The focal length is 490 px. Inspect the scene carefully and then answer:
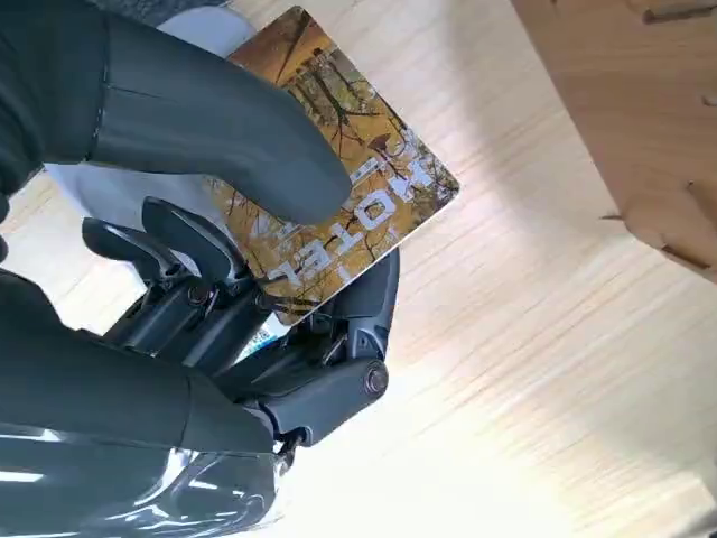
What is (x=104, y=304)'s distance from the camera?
220 mm

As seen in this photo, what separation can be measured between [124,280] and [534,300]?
0.19 metres

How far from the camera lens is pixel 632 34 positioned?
13.8cm

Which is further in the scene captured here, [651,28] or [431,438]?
[431,438]

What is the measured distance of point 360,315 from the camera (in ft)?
0.44

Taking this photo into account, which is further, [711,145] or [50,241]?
[50,241]

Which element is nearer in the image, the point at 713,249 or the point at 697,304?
the point at 713,249

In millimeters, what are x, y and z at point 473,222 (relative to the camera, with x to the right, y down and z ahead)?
(51, -21, 220)

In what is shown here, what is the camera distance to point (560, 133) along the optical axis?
211mm

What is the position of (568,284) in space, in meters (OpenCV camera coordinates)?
(0.101, 0.007, 0.238)

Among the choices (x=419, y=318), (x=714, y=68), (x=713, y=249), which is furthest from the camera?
(x=419, y=318)

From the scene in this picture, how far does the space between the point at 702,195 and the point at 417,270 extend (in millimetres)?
111

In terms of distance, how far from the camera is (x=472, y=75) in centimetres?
19.7

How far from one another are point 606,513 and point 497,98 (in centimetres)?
25.7

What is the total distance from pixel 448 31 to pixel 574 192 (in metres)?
0.09

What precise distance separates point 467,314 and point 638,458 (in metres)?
0.15

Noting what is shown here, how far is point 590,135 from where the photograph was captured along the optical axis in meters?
0.20

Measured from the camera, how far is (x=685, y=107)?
5.40 inches

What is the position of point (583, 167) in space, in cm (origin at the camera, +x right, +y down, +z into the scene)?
(9.9, -4.5, 21.7)

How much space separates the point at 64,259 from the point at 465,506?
0.827 feet

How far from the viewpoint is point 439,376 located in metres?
0.25

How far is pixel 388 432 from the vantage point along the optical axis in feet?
0.85

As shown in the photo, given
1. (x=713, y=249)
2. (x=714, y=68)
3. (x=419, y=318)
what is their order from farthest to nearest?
1. (x=419, y=318)
2. (x=713, y=249)
3. (x=714, y=68)
